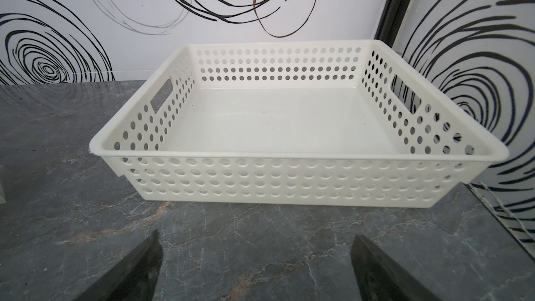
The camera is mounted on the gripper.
Is the white perforated basket at column 295, row 122 on the gripper's right or left side?
right

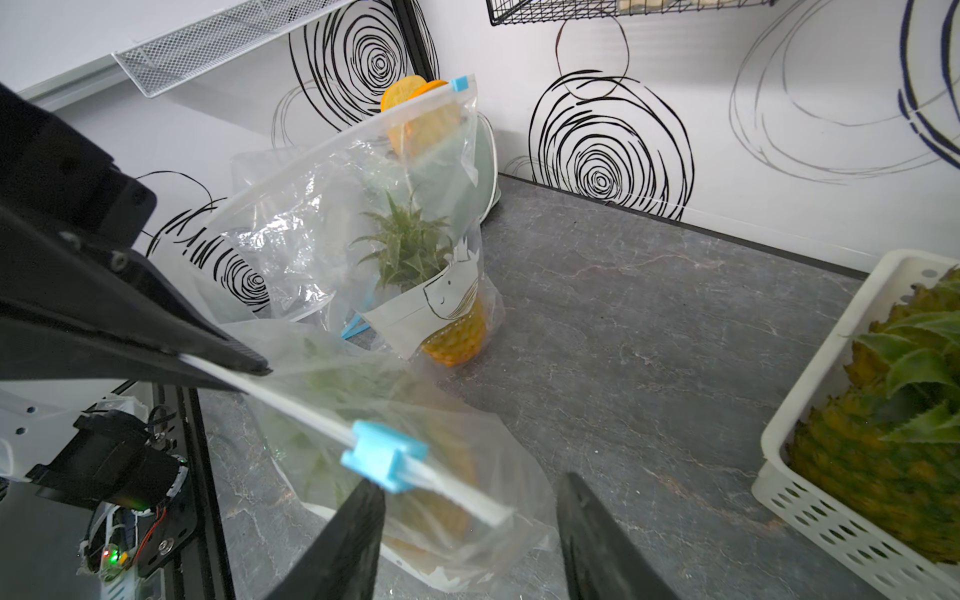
Is the white basket at column 855, row 532 on the gripper's right or left side?
right

